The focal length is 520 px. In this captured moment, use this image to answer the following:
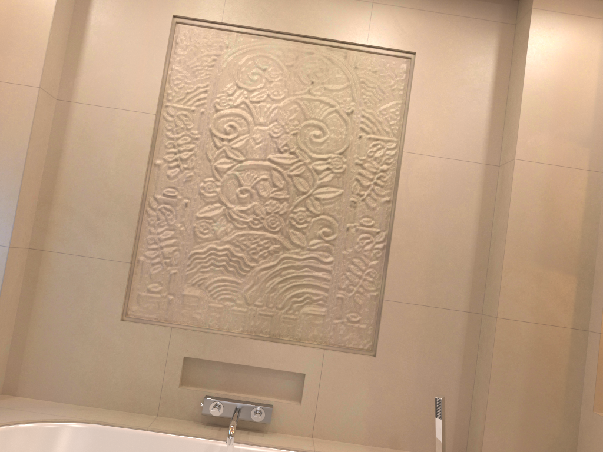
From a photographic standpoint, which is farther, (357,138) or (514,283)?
(357,138)

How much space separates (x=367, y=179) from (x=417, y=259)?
1.31 ft

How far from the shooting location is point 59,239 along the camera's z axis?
2.17 meters

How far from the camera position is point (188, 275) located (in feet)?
7.24

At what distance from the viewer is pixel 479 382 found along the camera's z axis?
214cm

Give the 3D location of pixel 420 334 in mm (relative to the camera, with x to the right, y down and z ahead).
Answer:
(500, 456, 2191)

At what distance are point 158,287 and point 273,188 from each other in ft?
2.11

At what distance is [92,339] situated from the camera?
7.05 feet

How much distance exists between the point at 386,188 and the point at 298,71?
2.10 feet

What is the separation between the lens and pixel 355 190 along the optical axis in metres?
2.26

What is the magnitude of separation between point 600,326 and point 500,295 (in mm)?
378

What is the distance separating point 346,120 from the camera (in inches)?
89.6

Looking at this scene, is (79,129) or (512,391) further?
(79,129)

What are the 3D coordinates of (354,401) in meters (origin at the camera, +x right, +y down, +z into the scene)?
(0.22, 0.73, 2.16)

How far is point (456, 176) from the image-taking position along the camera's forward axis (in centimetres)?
225

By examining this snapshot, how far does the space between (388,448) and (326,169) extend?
1190mm

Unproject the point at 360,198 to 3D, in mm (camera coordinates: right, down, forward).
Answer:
(256, -118, 2255)

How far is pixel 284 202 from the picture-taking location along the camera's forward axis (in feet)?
7.38

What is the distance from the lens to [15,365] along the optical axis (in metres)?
2.13

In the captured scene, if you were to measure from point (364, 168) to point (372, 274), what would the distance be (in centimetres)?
46

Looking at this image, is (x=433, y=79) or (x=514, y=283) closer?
(x=514, y=283)
